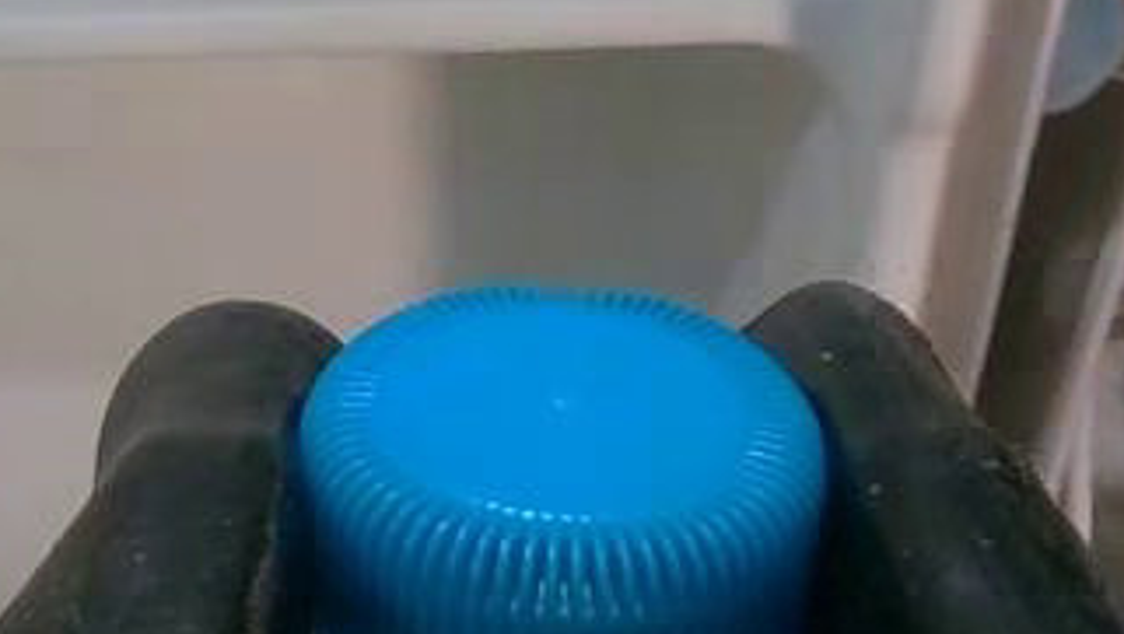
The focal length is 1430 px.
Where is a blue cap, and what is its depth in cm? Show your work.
Location: (562, 488)
Edge pixels: (316, 539), (814, 539)
Apparent size = 814 - 316 = 498 px
Actual size ≈ 2.6 cm
Depth = focal length * actual size / apparent size = 1430 * 2.6 / 498 = 7.5 cm
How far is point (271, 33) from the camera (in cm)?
24.5
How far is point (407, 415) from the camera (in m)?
0.08
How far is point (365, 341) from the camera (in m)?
0.09
